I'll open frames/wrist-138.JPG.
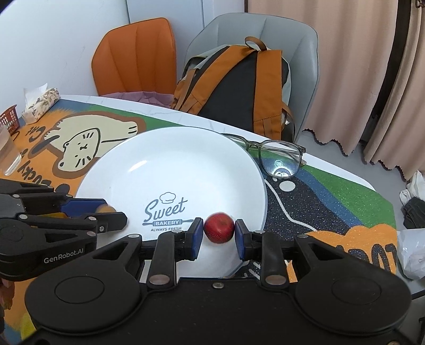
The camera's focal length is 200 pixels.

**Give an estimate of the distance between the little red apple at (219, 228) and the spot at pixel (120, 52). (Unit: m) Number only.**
1.070

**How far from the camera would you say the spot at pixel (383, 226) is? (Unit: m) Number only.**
0.184

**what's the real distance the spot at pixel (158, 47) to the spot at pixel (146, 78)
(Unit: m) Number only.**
0.188

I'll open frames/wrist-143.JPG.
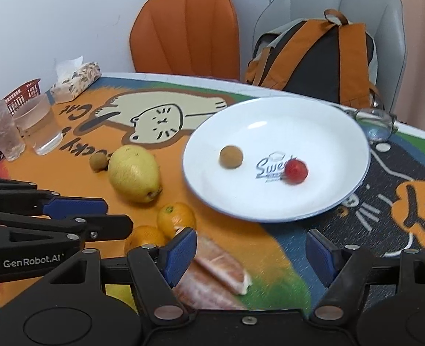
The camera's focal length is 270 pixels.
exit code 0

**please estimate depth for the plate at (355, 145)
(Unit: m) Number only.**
0.273

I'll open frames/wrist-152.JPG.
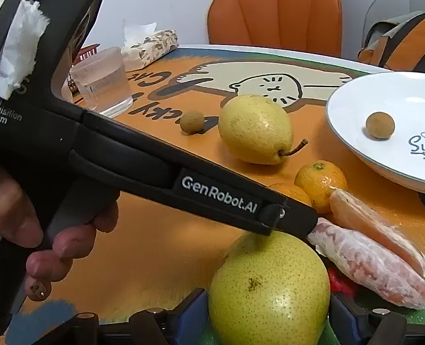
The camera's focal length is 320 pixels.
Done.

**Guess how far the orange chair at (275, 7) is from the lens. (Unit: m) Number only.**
1.040

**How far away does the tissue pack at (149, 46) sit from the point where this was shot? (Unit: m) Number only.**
0.689

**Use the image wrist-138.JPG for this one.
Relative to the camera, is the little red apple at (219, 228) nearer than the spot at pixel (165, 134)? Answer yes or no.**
yes

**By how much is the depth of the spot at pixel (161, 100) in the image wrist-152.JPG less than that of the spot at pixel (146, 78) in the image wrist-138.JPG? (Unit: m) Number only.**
0.395

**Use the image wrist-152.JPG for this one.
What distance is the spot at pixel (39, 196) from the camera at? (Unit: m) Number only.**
0.121

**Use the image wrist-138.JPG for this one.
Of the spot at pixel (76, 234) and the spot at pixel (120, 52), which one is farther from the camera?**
spot at pixel (120, 52)

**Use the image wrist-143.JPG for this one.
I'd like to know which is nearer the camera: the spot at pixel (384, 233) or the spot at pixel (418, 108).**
spot at pixel (384, 233)

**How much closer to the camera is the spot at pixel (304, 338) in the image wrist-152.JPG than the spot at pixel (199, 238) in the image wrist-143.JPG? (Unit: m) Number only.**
0.135

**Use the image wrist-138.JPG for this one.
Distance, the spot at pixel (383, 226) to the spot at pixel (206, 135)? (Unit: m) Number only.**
0.263

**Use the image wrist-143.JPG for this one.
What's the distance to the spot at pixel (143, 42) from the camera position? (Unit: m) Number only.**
1.060

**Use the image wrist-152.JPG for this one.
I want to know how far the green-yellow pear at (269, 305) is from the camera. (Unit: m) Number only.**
0.108

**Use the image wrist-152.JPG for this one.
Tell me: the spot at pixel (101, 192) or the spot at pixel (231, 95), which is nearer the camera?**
spot at pixel (101, 192)

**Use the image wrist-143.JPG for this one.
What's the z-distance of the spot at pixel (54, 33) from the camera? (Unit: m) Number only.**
0.795

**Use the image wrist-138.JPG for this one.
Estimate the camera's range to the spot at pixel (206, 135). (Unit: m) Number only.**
0.240

